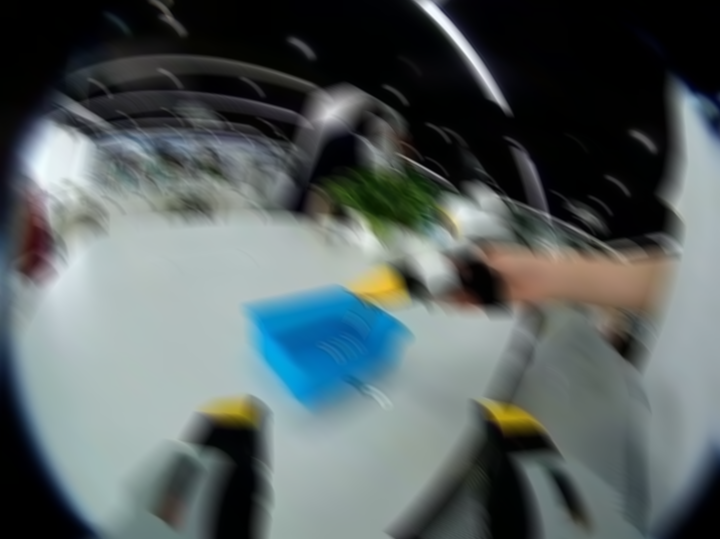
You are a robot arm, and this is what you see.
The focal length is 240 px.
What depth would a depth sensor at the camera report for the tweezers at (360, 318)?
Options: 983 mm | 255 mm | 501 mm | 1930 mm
255 mm
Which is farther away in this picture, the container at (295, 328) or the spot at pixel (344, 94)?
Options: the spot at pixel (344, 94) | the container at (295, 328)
the spot at pixel (344, 94)
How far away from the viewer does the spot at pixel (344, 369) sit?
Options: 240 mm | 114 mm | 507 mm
240 mm
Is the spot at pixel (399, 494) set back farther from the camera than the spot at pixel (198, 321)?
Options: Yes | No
No
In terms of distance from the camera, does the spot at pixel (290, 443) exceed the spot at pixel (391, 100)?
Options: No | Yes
No
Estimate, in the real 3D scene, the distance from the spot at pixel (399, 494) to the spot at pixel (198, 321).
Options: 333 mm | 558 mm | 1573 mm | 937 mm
333 mm
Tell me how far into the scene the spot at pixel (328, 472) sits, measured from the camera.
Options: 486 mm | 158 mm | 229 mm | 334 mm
158 mm
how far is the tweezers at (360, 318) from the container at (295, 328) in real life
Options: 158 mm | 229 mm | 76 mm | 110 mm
110 mm
